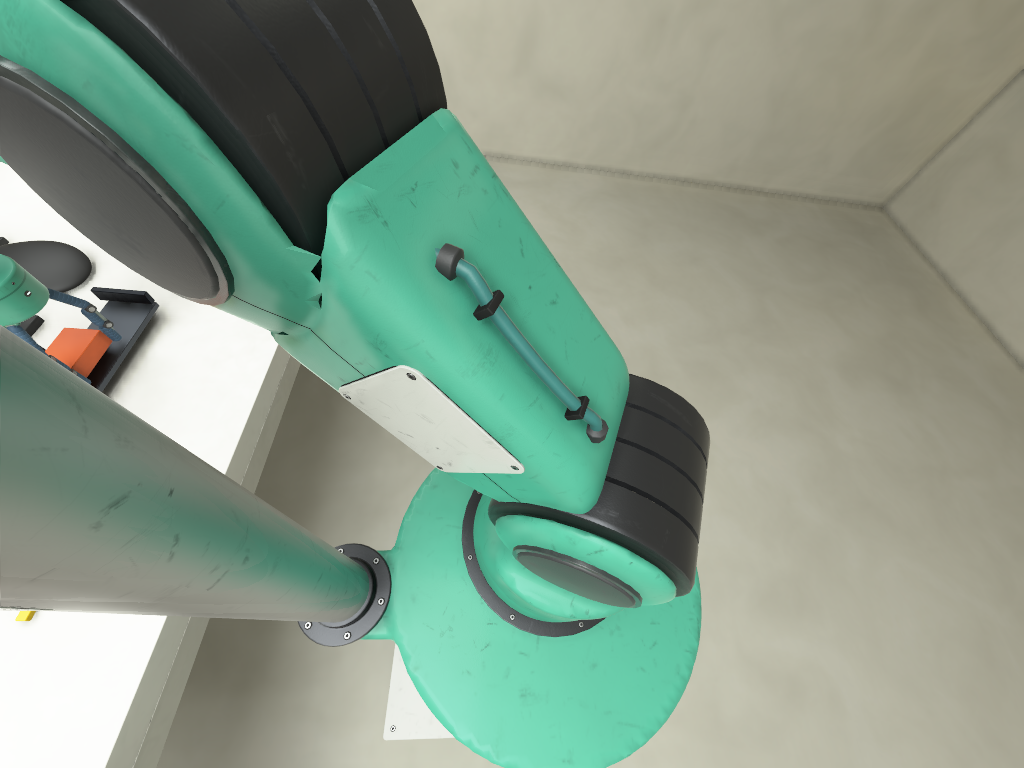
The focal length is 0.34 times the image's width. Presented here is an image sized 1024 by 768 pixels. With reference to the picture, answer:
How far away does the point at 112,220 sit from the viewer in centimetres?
11.8

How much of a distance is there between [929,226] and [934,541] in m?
2.534

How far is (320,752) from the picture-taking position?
1.046 m

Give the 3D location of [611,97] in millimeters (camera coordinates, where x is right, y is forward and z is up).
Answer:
(648, 2494, 1867)

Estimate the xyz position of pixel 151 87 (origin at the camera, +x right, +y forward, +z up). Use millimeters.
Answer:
(-84, 89, 69)

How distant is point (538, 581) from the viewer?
1.024 ft

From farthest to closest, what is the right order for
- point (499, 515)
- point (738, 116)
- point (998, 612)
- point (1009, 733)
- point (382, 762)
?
point (738, 116), point (998, 612), point (1009, 733), point (382, 762), point (499, 515)

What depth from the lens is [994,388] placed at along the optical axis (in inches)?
85.33

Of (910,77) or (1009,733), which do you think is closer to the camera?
(1009,733)

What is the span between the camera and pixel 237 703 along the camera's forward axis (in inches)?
42.37

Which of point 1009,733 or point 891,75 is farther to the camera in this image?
point 891,75

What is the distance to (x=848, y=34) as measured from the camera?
2.233m

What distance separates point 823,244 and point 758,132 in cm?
91.6

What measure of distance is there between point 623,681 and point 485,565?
0.583 ft

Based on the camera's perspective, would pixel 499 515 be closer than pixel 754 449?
Yes

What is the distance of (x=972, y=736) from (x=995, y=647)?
36.8 cm

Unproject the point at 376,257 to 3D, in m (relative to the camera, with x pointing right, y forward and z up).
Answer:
(-0.044, 0.125, 0.041)

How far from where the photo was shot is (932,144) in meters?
2.746

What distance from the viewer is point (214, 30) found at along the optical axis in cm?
9.2

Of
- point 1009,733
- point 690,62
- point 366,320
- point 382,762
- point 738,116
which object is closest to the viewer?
point 366,320

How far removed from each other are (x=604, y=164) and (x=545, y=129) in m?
0.516

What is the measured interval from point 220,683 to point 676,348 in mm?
2198

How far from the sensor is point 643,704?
0.361 metres
